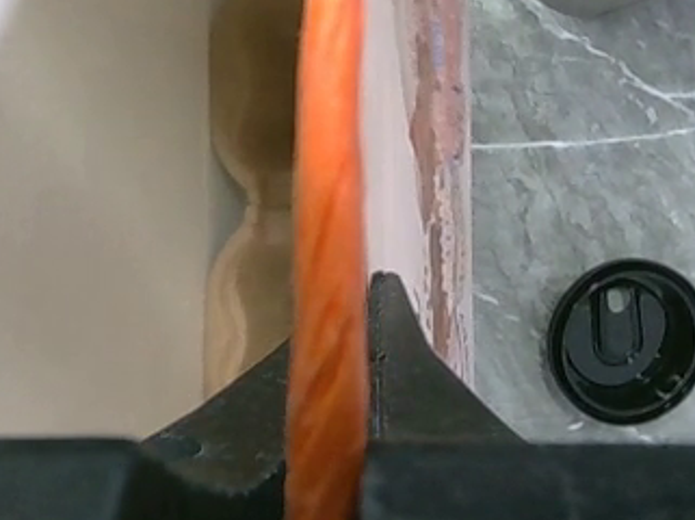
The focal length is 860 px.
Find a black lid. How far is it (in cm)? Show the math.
Location: (628, 328)
Endpoints: (571, 400), (687, 283)
Size in pixels = √((687 - 571)² + (400 - 283)²) = 165 px
True size ≈ 8.7 cm
Depth = focal length · true size / size in pixels = 860 · 8.7 / 165 = 45.3 cm
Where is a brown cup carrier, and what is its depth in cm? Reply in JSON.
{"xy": [254, 48], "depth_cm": 38.9}
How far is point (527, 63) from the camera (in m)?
0.458
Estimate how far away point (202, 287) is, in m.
0.379
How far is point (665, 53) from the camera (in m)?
0.471
